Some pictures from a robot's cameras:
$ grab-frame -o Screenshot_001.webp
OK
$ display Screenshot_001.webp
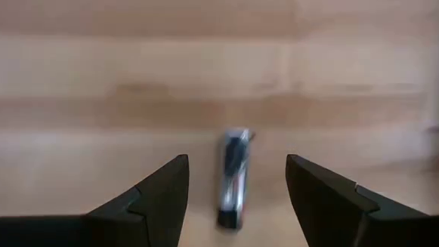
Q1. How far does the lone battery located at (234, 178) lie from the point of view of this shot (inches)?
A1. 4.9 in

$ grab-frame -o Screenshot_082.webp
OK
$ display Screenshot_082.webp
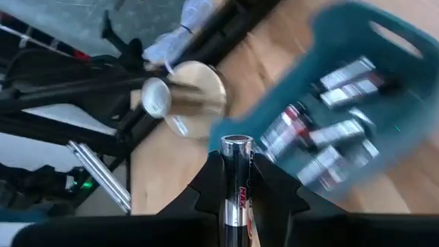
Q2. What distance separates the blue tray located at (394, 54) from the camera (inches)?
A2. 6.3 in

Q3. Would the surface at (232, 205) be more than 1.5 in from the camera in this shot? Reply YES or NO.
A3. YES

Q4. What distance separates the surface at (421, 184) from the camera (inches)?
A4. 6.0 in

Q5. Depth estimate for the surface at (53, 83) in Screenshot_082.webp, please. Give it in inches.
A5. 13.7 in

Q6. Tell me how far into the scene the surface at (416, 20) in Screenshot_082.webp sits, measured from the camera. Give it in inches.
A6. 7.1 in

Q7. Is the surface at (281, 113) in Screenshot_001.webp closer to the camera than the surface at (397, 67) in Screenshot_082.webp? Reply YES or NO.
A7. YES

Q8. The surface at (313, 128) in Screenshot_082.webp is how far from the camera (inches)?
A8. 7.9 in

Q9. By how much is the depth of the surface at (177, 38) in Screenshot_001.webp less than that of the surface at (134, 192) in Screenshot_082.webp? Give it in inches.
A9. 11.9 in

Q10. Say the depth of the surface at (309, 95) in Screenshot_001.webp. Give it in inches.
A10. 5.0 in

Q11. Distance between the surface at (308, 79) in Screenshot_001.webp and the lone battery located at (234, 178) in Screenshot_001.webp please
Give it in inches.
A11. 2.5 in

